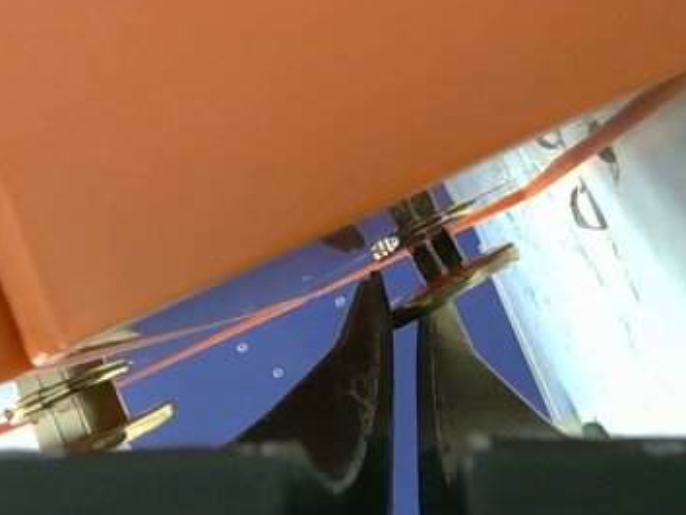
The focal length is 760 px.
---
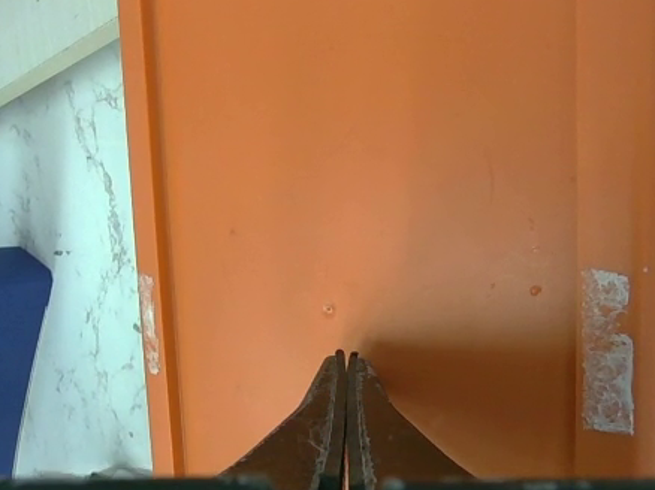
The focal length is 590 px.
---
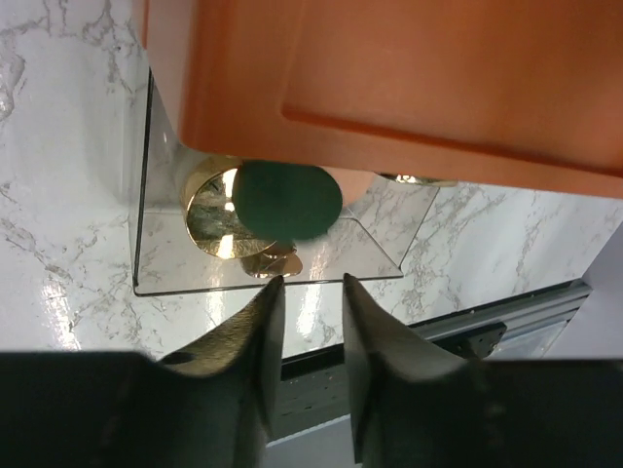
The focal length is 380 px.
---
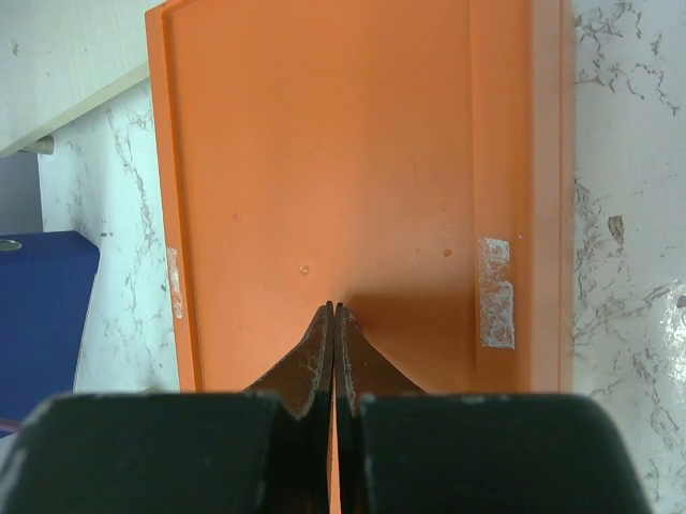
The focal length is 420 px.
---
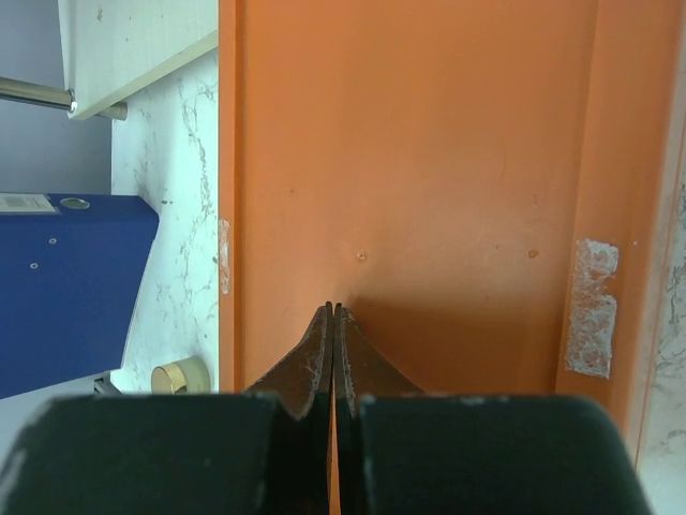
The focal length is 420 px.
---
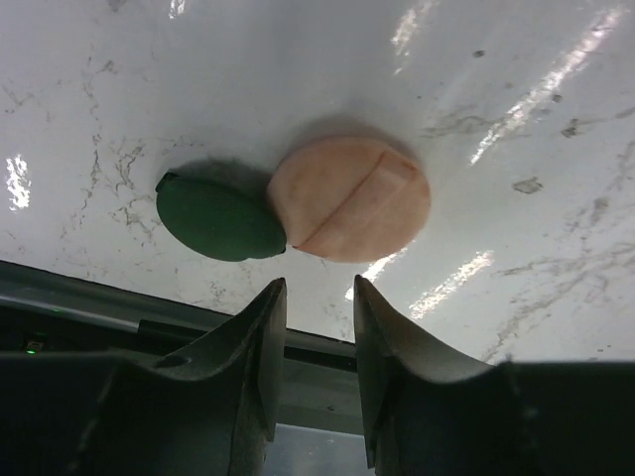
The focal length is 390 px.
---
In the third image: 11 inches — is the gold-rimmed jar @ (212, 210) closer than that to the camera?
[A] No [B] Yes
B
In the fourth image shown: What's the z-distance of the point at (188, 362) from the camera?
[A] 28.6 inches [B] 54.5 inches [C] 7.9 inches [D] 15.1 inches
C
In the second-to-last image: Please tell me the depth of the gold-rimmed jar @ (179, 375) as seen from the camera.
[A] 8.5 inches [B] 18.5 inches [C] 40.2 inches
B
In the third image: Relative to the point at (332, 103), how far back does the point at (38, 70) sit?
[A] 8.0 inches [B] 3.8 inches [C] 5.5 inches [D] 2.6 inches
B
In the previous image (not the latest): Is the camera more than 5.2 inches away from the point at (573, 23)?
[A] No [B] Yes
A
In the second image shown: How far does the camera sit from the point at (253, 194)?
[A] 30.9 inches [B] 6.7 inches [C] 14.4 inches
B
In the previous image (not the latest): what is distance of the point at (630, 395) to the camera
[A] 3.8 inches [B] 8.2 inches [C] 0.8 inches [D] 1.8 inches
A
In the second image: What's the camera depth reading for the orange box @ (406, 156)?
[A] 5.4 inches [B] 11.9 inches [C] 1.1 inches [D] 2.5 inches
A
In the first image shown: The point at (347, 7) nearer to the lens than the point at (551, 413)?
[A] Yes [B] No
A
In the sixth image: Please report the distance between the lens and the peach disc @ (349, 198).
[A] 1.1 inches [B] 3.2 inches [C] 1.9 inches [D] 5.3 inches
D
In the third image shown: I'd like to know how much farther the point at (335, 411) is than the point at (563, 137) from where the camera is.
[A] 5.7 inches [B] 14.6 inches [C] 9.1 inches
B
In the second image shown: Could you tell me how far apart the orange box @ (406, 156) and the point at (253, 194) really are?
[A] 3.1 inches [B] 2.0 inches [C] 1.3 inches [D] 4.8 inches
B
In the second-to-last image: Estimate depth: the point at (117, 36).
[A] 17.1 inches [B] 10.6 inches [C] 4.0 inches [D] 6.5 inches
A
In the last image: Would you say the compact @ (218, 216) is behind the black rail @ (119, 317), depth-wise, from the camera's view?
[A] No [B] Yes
A
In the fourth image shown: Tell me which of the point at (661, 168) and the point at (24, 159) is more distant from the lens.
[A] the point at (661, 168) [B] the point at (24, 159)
B
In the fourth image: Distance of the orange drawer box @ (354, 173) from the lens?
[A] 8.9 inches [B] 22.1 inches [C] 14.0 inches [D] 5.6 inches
D
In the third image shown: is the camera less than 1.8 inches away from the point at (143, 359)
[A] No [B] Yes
B
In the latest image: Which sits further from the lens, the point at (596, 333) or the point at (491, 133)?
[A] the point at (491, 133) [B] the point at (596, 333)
B
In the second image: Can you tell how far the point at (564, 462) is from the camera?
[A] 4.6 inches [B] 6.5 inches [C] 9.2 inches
A
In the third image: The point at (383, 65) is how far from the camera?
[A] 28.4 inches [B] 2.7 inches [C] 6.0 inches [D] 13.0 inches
B
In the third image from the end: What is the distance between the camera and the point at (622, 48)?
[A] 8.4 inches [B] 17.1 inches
A
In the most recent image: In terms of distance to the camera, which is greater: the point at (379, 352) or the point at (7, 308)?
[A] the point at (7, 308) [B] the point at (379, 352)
A
